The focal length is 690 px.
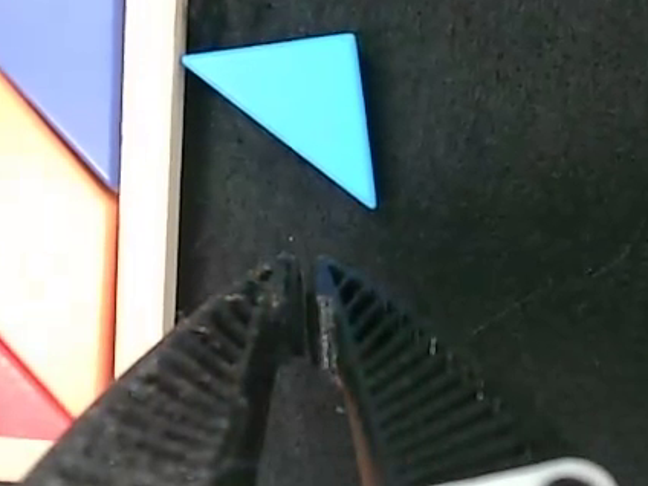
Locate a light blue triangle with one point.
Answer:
(297, 104)

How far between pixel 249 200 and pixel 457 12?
0.188ft

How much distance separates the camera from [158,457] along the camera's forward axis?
0.088 meters

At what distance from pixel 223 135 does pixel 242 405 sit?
2.56 inches

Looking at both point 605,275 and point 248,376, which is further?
point 605,275

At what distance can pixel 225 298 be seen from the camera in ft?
0.385

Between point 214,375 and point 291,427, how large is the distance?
5.7cm

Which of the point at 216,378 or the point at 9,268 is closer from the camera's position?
the point at 216,378

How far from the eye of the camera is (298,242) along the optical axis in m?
0.146

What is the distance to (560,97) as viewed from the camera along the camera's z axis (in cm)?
13.7

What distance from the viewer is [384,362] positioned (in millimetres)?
105

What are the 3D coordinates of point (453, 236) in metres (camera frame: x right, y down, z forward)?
(0.027, -0.001, 0.144)

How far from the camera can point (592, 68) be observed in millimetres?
136

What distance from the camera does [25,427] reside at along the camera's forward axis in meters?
0.145

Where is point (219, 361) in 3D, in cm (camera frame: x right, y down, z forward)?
(-1.5, 1.7, 10.4)

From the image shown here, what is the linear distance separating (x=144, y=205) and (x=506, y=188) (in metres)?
0.073

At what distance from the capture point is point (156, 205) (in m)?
0.136
